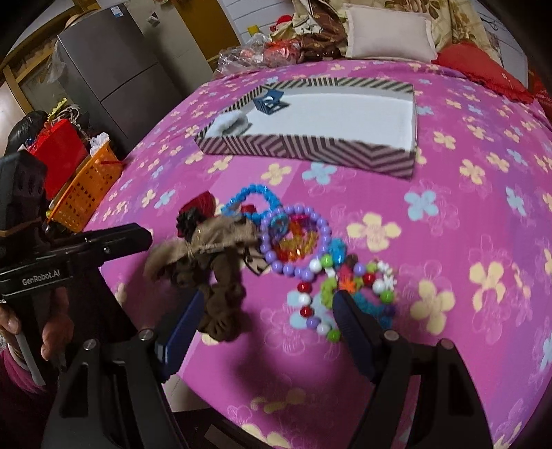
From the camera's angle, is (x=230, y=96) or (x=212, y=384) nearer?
(x=212, y=384)

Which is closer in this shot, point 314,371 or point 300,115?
point 314,371

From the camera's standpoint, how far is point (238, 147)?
284 millimetres

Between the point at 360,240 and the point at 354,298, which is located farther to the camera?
the point at 360,240

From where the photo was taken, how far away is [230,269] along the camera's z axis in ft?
0.584

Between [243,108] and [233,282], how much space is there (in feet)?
1.210

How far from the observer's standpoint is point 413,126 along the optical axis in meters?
0.202

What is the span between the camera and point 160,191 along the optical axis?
1.121 feet

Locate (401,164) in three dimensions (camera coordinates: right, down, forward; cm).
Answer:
(13.0, -6.9, 16.4)

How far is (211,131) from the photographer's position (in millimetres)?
308

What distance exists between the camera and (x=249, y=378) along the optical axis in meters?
0.132

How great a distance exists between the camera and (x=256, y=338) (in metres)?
0.149

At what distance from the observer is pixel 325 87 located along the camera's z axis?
1.073 feet

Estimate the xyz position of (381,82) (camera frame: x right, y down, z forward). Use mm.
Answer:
(202, -268, 254)

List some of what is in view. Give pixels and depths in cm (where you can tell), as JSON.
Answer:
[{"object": "brown scrunchie", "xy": [224, 304], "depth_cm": 15.5}, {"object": "orange basket", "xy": [84, 188]}]

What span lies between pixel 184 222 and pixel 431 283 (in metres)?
0.241

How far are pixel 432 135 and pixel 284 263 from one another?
0.857 ft
